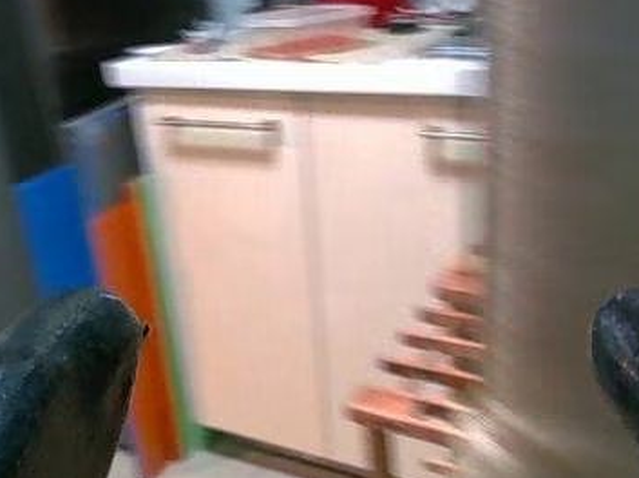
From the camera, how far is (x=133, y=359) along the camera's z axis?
100 millimetres

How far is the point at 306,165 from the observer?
3.501 ft

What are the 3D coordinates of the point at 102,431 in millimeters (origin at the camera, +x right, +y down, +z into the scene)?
(-26, 23, 86)

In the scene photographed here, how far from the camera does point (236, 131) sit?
1101 mm

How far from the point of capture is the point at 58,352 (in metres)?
0.078

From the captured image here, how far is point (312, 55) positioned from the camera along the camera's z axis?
105.2 centimetres

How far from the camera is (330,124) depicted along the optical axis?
1029 mm

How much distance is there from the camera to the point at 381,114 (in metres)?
0.994

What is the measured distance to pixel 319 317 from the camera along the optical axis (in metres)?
1.152

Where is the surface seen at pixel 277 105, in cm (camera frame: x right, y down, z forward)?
(-6.1, -19.2, 105.4)

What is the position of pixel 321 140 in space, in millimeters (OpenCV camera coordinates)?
(2, -141, 1043)

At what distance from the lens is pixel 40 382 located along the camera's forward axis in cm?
7.2

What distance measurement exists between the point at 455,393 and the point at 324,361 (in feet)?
1.735
